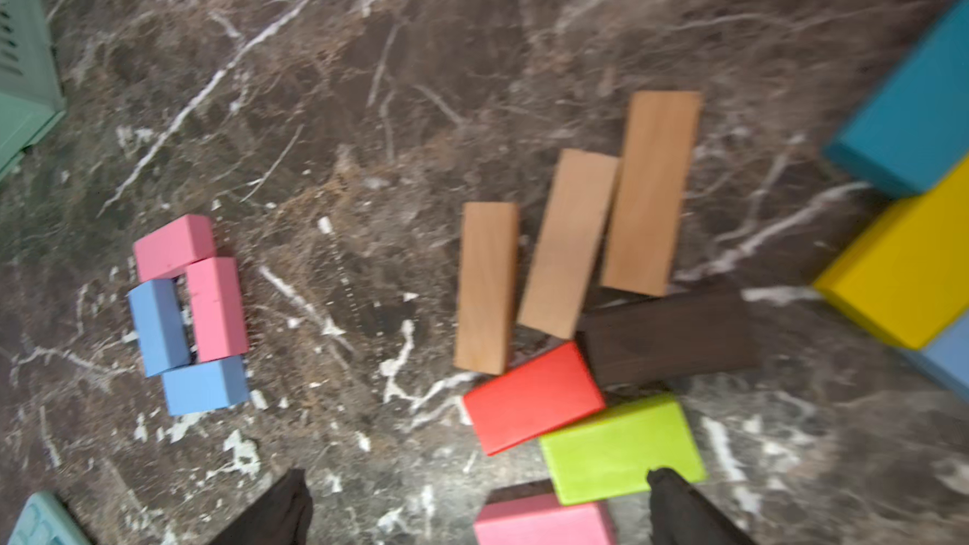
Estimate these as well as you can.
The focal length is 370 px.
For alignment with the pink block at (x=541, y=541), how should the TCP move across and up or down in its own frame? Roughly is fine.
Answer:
Roughly 0.03 m right and 0.09 m down.
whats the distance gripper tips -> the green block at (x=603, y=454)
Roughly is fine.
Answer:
Approximately 0.08 m.
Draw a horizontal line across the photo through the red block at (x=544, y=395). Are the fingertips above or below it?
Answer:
The fingertips appear below the red block at (x=544, y=395) in the photo.
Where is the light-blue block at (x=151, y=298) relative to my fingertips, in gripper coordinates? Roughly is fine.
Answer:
Move the gripper 0.23 m left, 0.04 m down and 0.16 m forward.
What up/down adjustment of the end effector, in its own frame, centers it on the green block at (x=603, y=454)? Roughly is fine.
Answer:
The TCP, moving up or down in the end effector's frame to center on the green block at (x=603, y=454), needs to go 0.04 m down.
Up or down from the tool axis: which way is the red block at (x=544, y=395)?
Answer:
To aim directly at the red block at (x=544, y=395), the end effector must shift, in its own frame, down.
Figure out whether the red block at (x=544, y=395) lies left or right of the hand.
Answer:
Easy: right.
